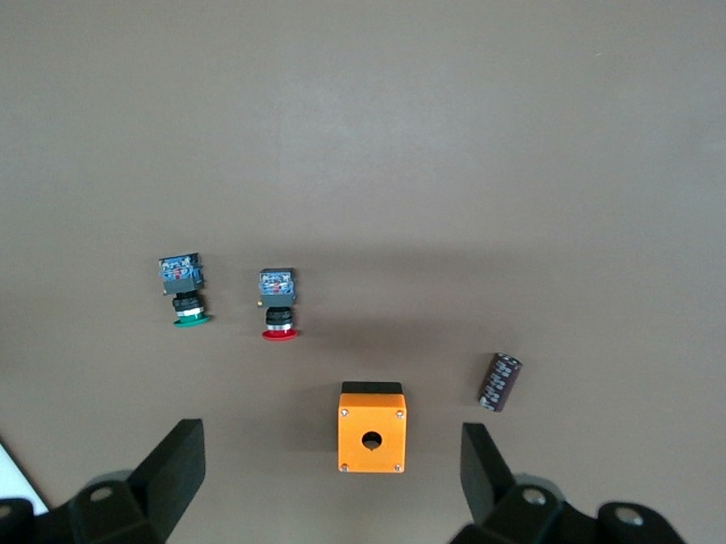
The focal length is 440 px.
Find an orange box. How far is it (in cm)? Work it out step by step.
Location: (371, 408)
Endpoints: (372, 382), (372, 472)
Apparent span = 472 − 382 = 90 px
Real span ≈ 9.7 cm
Distance = focal length × real span / apparent span = 440 × 9.7 / 90 = 47.4 cm
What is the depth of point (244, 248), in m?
0.490
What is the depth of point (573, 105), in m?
0.459
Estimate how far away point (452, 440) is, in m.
0.539
